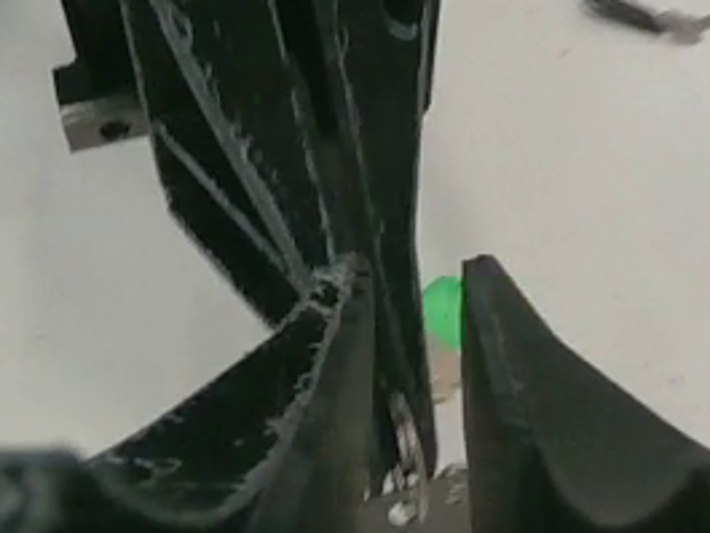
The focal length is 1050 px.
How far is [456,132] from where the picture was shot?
431mm

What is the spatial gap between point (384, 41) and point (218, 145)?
0.133 ft

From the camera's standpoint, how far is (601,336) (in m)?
0.368

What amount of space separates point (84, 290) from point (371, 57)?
0.194 metres

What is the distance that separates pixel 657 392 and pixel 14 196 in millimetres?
226

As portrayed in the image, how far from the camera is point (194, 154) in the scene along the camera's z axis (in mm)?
189

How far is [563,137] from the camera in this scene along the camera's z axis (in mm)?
444

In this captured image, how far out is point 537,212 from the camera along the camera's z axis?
40.7 cm

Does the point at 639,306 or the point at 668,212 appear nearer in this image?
the point at 639,306

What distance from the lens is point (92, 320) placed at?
32.6cm

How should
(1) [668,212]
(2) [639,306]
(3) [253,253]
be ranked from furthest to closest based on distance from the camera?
(1) [668,212], (2) [639,306], (3) [253,253]

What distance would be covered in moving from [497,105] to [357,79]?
0.295 meters

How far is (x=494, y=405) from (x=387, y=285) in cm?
7.8

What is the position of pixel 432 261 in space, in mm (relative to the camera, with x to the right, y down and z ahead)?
(28, -3, 375)

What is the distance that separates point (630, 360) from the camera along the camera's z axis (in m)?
0.363

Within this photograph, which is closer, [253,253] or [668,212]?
[253,253]

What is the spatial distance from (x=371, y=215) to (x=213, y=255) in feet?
0.161

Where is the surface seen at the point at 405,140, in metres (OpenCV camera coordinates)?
(0.008, -0.021, 0.168)

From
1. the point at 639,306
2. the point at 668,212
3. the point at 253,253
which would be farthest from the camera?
the point at 668,212

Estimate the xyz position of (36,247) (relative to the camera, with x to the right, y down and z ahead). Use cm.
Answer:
(-10.1, -0.7, 34.0)

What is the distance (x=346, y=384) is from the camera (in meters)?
0.106

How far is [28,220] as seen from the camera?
1.138 feet
